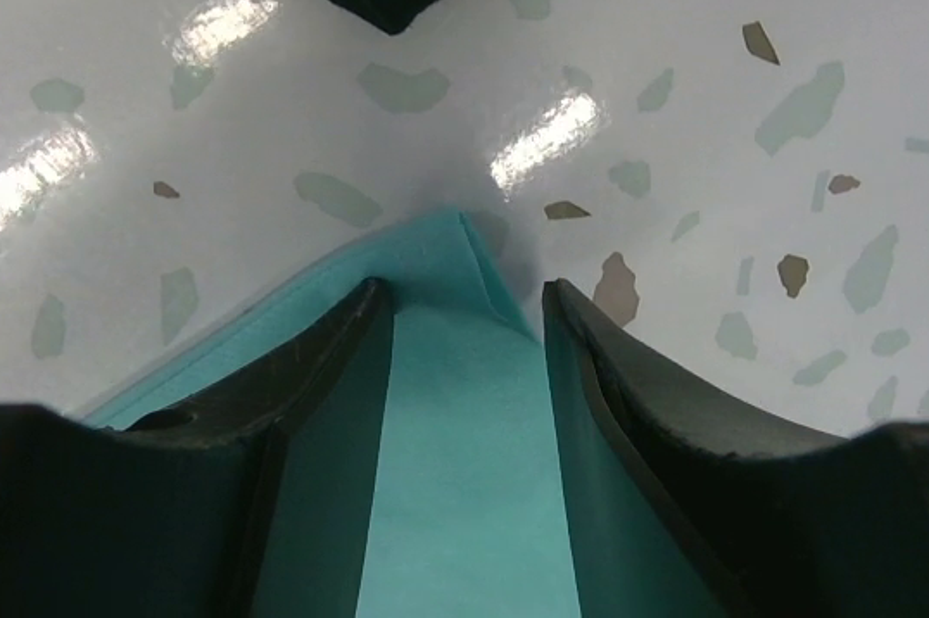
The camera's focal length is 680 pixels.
What is the distance between the camera and the teal cloth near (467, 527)?
Options: 47mm | 179mm | 91mm
179mm
